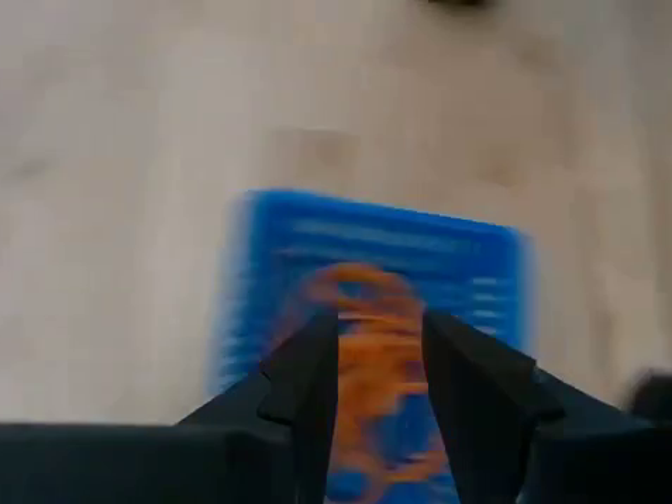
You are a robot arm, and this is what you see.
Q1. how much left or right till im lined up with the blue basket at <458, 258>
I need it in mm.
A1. Right by 43 mm

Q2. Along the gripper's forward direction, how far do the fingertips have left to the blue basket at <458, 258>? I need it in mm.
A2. 99 mm

